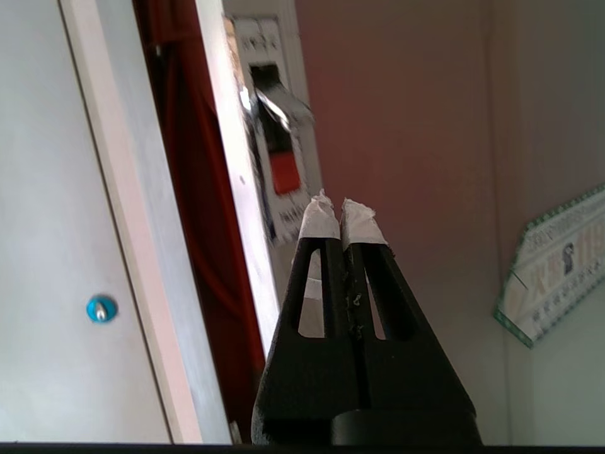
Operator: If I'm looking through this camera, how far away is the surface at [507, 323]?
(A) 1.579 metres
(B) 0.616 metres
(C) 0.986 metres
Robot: B
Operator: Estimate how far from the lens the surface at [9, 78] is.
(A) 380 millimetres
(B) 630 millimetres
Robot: B
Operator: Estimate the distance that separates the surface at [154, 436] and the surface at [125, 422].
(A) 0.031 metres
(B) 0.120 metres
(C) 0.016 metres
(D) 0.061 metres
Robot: D
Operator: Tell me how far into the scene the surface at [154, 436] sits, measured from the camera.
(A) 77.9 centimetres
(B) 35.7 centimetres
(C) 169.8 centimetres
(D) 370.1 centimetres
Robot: A
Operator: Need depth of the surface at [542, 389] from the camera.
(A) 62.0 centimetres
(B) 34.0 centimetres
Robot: A
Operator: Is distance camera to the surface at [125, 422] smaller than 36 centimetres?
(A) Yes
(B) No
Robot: B
